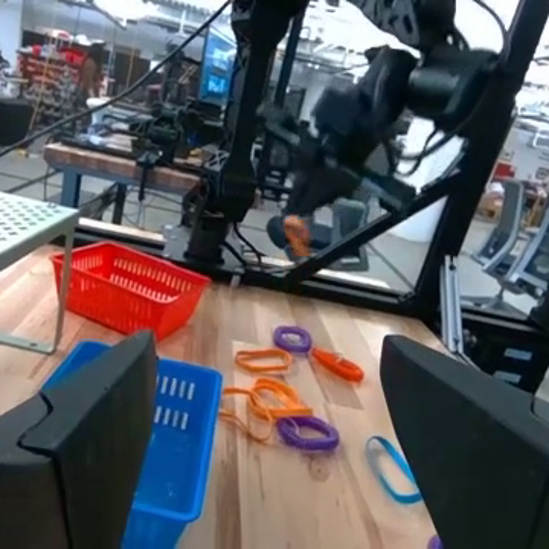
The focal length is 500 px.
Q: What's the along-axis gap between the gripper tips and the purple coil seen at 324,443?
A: 0.251 meters
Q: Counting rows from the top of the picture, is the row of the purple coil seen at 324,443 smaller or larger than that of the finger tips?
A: larger
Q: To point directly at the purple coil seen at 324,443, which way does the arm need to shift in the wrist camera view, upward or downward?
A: down
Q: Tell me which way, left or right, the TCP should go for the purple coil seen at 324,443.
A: right
